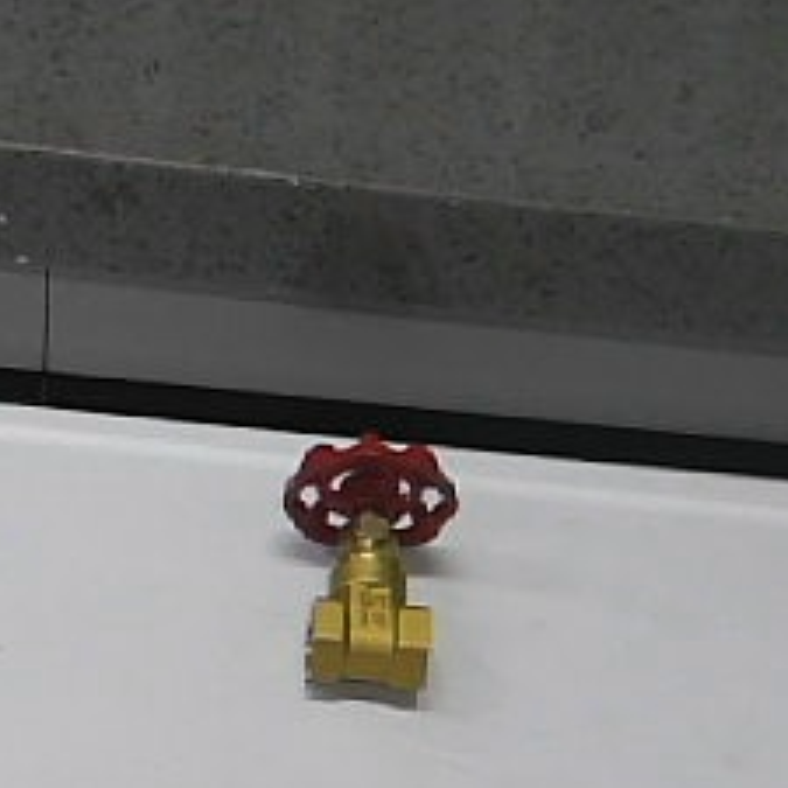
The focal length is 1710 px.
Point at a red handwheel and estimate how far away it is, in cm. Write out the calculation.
Pixel: (369, 478)
Endpoints: (288, 490), (453, 490)
Span in pixels = 453 - 288 = 165 px
Actual span ≈ 5.0 cm
Distance = focal length · actual span / span in pixels = 1710 · 5.0 / 165 = 51.8 cm
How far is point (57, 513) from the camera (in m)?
0.538
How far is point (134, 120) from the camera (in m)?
0.527
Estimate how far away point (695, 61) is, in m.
0.582
